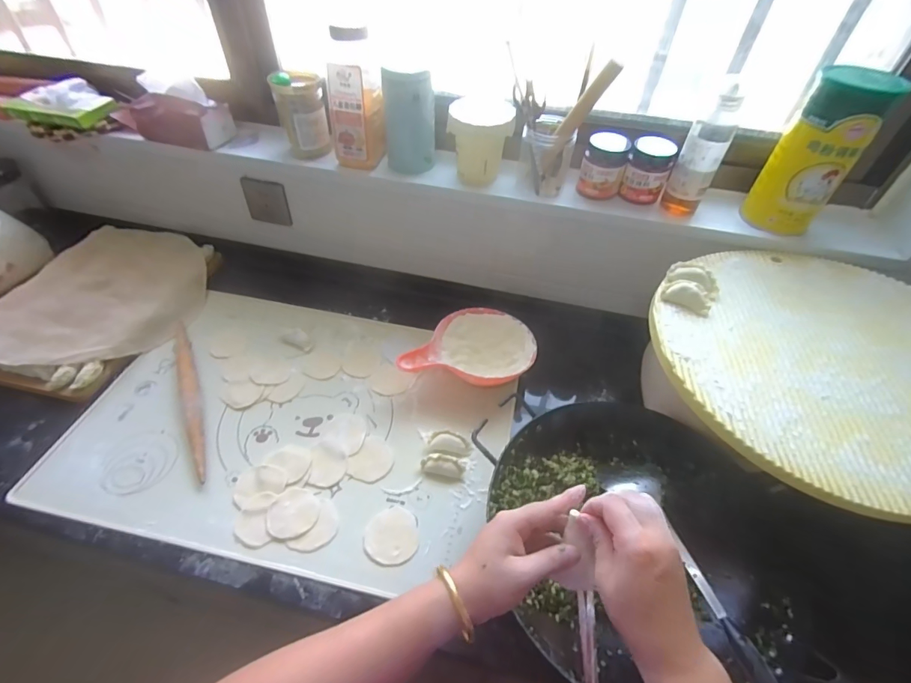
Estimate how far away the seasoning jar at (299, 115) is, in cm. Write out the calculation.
Endpoints: (287, 71), (313, 159)
Physical size ≈ 16.3 cm
Apparent size = √((313 - 287)² + (159 - 71)²) = 92 px
Focal length ≈ 430 px
Distance from the camera = focal length · physical size / apparent size = 430 · 16.3 / 92 = 76.2 cm
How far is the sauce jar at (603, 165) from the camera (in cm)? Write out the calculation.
Endpoints: (613, 131), (591, 199)
Physical size ≈ 11.7 cm
Apparent size = √((613 - 591)² + (199 - 131)²) = 71 px
Distance from the camera = focal length · physical size / apparent size = 430 · 11.7 / 71 = 70.9 cm
